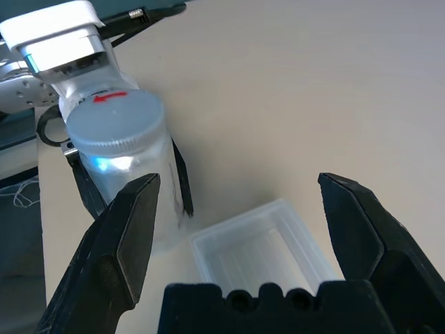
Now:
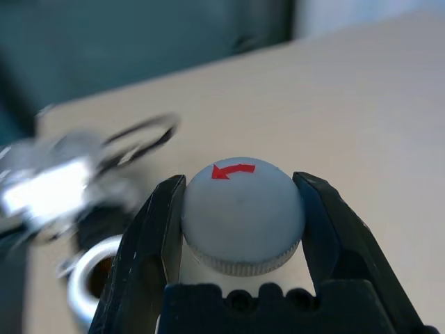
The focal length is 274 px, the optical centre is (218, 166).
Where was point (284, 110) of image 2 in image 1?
[290, 39]
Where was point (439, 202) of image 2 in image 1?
[440, 123]
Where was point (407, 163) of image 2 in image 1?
[413, 88]
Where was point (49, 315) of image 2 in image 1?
[67, 219]
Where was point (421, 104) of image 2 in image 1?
[434, 32]
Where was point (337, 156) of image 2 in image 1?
[343, 82]
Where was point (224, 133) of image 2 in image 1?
[228, 60]
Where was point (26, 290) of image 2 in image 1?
[42, 199]
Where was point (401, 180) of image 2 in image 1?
[405, 104]
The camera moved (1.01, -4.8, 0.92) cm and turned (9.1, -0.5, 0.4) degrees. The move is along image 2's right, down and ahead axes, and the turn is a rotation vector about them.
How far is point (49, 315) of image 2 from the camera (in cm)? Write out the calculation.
In image 1: (67, 219)
Lens distortion: small
Without the rotation = (67, 219) rotated by (-9.1, 0.5, -0.4) degrees = (64, 267)
Shift in y = 267 - 315 = -48 px
Pixels from centre = 267 - 166 = 101 px
Depth = (focal length × move down - pixels from centre × move ahead) / shift = (274 × (-4.8) - 101 × 0.92) / (-48) = (-1315.2 - 92.92) / (-48) = -1408.12 / (-48) = 29.3 cm
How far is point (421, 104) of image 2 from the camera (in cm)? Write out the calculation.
In image 1: (434, 32)
Lens distortion: small
Without the rotation = (434, 32) rotated by (-9.1, 0.5, -0.4) degrees = (424, 80)
Shift in y = 80 - 104 = -24 px
Pixels from centre = 80 - 166 = -86 px
Depth = (focal length × move down - pixels from centre × move ahead) / shift = (274 × (-4.8) - (-86) × 0.92) / (-24) = (-1315.2 - (-79.12)) / (-24) = -1236.08 / (-24) = 51.5 cm
